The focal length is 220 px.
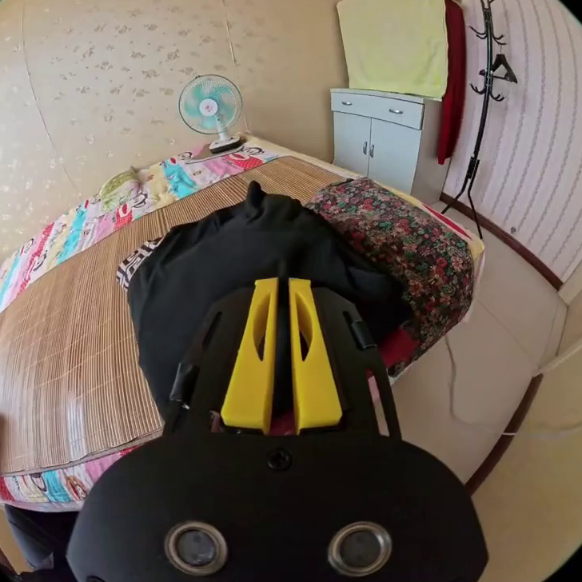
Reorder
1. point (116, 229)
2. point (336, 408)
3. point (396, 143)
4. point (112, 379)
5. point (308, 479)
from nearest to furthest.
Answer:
point (308, 479), point (336, 408), point (112, 379), point (116, 229), point (396, 143)

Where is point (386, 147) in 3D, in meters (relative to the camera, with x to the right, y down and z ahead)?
(0.697, -1.019, 1.332)

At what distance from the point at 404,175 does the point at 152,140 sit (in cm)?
178.5

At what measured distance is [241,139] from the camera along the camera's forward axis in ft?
4.211

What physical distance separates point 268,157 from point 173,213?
550 mm

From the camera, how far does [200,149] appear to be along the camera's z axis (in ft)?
4.256

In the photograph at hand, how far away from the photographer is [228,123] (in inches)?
43.79

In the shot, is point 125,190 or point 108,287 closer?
point 108,287

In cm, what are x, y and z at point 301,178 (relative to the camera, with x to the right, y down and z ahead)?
(4.6, -44.8, 83.1)

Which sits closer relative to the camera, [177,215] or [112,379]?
[112,379]

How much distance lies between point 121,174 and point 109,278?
982mm

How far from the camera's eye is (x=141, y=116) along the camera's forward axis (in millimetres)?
1000

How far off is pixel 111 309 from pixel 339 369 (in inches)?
27.47

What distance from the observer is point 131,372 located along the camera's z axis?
1.329ft

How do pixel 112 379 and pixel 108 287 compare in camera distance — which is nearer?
pixel 112 379

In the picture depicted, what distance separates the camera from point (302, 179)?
826mm

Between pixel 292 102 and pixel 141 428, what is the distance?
80.49 inches

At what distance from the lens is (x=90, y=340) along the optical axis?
1.502 feet

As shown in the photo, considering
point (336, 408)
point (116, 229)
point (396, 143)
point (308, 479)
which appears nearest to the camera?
point (308, 479)

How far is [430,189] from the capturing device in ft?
4.882

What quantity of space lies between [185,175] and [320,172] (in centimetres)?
74.6

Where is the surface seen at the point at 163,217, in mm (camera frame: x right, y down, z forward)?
(-527, -305, 806)

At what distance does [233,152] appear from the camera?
1.151m
